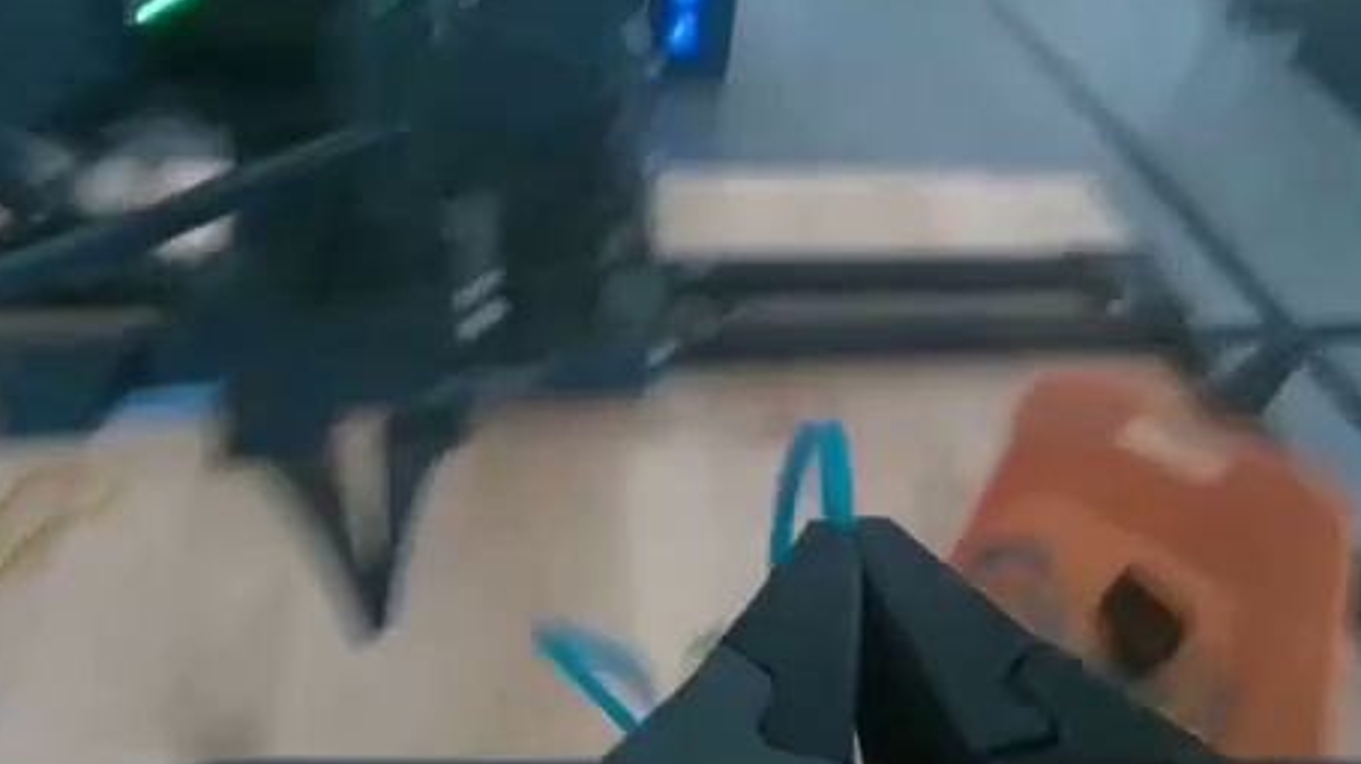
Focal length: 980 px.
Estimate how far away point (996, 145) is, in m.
2.50
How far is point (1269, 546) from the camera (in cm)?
42.8
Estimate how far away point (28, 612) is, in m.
0.38
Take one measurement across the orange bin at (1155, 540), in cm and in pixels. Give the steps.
True size ≈ 15.9 cm
Edge pixels: (1009, 441), (1342, 655)
Size in the image = √((1342 − 1009)² + (655 − 441)²) = 396 px
